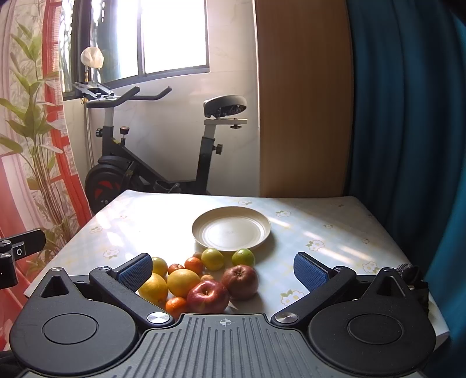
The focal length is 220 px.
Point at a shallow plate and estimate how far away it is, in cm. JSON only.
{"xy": [229, 228], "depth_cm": 55.4}
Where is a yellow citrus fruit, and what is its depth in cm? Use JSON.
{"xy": [182, 280], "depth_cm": 35.4}
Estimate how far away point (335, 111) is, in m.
0.576
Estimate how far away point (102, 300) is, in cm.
7.3
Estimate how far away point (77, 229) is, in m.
0.884
